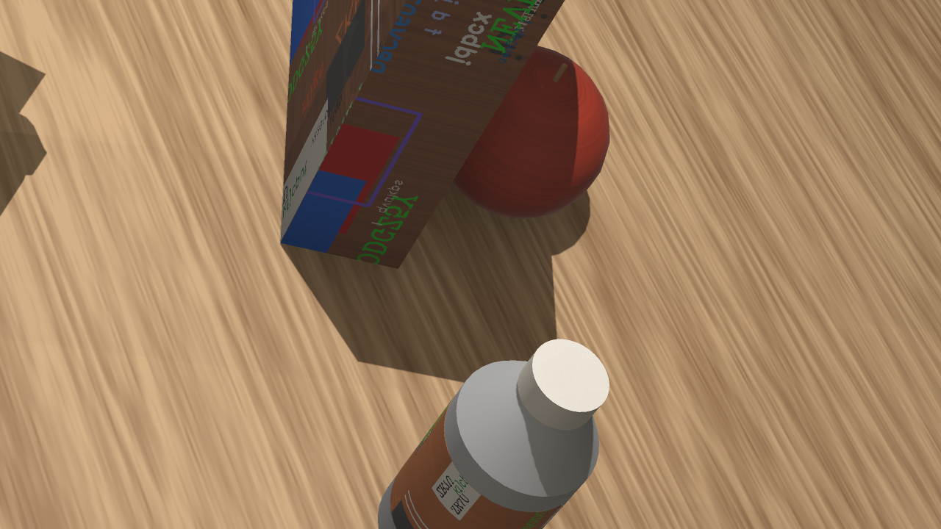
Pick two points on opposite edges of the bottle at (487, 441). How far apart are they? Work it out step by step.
Physical size ≈ 5.6 cm
Edge pixels: (444, 409), (568, 500)
Size in the image = sqrt((568 - 444)^2 + (500 - 409)^2) = 154 px
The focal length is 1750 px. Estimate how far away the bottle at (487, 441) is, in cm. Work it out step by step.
Depth = focal length * physical size / size in the image = 1750 * 5.6 / 154 = 63.6 cm
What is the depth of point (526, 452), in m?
0.622
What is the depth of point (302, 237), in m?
0.756
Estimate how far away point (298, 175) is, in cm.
75.2
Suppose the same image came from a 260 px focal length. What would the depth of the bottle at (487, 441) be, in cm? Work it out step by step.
Depth = focal length * physical size / size in the image = 260 * 5.6 / 154 = 9.5 cm
